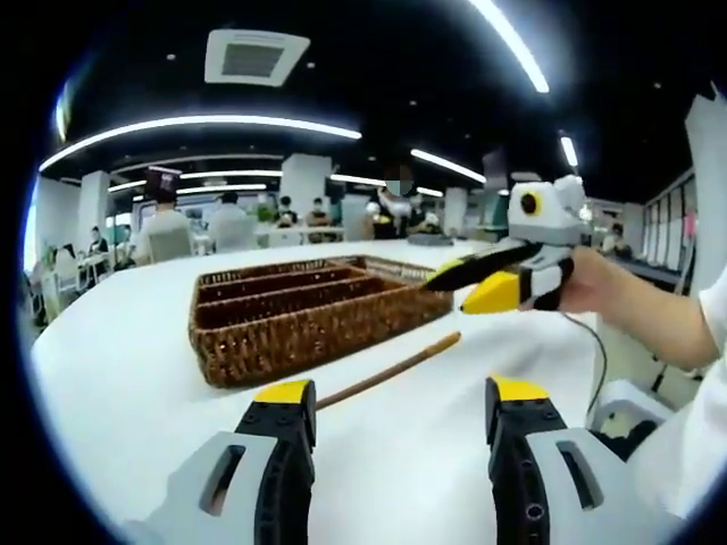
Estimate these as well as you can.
| the stick at (x=392, y=370) camera range (cm) | 20.0 |
| straight-line distance the spot at pixel (x=553, y=137) to the spot at pixel (x=212, y=298) (cm) | 416.2 |
| lens-to-spot at pixel (x=362, y=175) distance (cm) | 424.4 |
| point-to-point distance the basket at (x=312, y=319)–the stick at (x=392, y=370) (cm) | 8.2 |
| range to the basket at (x=312, y=319) (cm) | 19.9 |
| front-most of the spot at pixel (x=277, y=328), the spot at pixel (x=232, y=244) | spot at pixel (x=277, y=328) |
| viewer distance to the spot at pixel (x=529, y=170) (cm) | 345.4 |
| the spot at pixel (x=212, y=298) camera distance (cm) | 26.1 |
